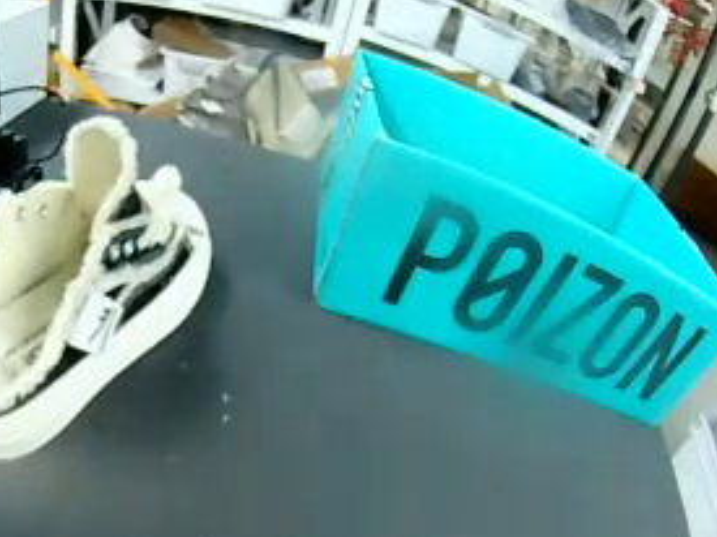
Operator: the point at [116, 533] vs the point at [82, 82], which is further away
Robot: the point at [82, 82]
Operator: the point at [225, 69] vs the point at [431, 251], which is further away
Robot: the point at [225, 69]
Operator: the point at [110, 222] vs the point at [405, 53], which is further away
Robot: the point at [405, 53]
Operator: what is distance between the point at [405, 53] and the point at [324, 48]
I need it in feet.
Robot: ~1.2 feet
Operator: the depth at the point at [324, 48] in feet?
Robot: ~7.6 feet
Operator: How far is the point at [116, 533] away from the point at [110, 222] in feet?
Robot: ~0.6 feet
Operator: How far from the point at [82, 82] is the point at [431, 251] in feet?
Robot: ~6.5 feet
